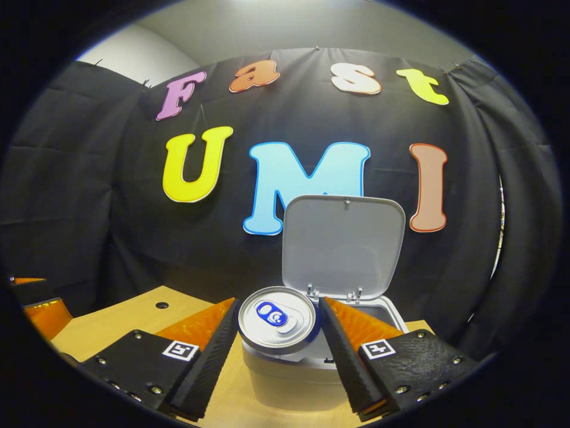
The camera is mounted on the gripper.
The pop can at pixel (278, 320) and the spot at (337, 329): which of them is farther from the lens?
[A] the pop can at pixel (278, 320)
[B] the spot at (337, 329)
[A] the pop can at pixel (278, 320)
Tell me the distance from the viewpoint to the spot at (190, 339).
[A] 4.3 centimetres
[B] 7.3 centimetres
[B] 7.3 centimetres
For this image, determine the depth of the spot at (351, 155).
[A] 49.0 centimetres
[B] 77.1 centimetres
[A] 49.0 centimetres
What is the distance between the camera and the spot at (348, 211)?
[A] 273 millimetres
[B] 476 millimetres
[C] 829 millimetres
[A] 273 millimetres
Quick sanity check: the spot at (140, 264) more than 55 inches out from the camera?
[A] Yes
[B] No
[B] No
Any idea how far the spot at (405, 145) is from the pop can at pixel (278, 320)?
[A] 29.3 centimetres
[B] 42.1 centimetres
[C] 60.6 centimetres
[C] 60.6 centimetres
